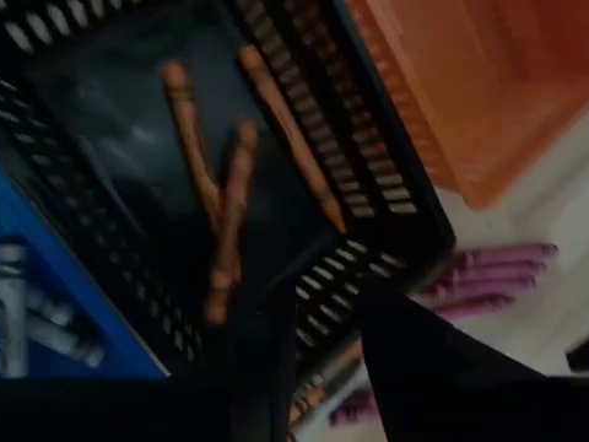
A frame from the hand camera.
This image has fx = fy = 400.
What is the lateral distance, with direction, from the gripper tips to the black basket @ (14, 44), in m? left by 0.100
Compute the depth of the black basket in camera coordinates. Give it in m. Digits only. 0.127
